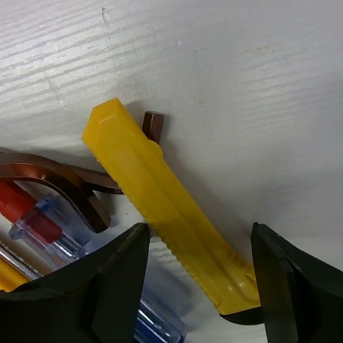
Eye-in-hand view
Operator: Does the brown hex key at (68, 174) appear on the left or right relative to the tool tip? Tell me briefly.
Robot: Measured against the claw, the brown hex key at (68, 174) lies left.
